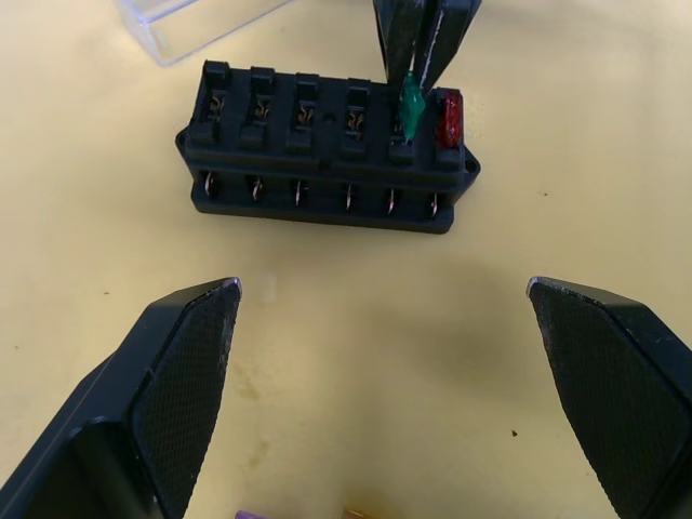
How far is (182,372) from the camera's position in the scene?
0.07m

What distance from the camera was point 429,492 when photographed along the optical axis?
0.11 metres

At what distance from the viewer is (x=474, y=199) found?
151mm

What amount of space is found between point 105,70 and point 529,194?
0.17 metres

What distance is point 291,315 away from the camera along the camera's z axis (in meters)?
0.13

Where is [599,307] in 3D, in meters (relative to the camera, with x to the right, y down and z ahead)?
(0.046, 0.009, 0.076)

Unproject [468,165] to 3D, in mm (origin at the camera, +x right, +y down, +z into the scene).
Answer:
(43, -32, 148)

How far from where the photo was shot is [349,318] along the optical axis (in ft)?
0.43

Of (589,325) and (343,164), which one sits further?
(343,164)

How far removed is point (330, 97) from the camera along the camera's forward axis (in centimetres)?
13.5

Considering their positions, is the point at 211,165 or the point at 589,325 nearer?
the point at 589,325

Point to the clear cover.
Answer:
[189, 20]

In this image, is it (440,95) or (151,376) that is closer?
(151,376)

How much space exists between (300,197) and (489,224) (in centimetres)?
6.6

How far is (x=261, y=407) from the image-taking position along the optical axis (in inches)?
4.76

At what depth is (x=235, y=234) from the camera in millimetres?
145

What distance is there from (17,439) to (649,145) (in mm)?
236

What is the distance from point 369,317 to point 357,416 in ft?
0.10
